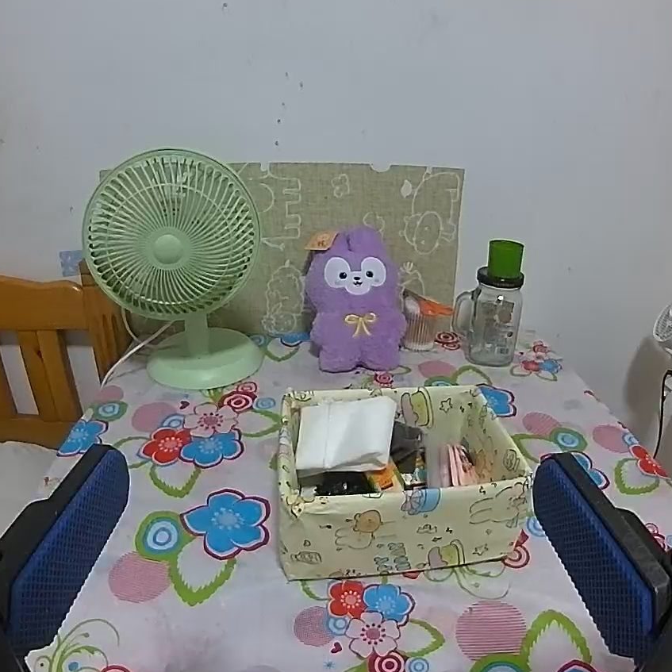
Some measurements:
[request] If my eyes are on the purple plush seen at column 351, row 282 and I'm where the camera is, should I glance left or right to spot the green fan seen at column 170, row 222?
[reply] Left.
[request] Two claims: the green lid seen at column 505, row 254 is to the left of the purple plush seen at column 351, row 282, or the green lid seen at column 505, row 254 is to the right of the purple plush seen at column 351, row 282, from the camera's view. Which direction appears in the false claim: left or right?
[reply] Left.
[request] Would a small pan to the right move the green fan seen at column 170, row 222 closer to the edge of the picture?
[reply] Yes.
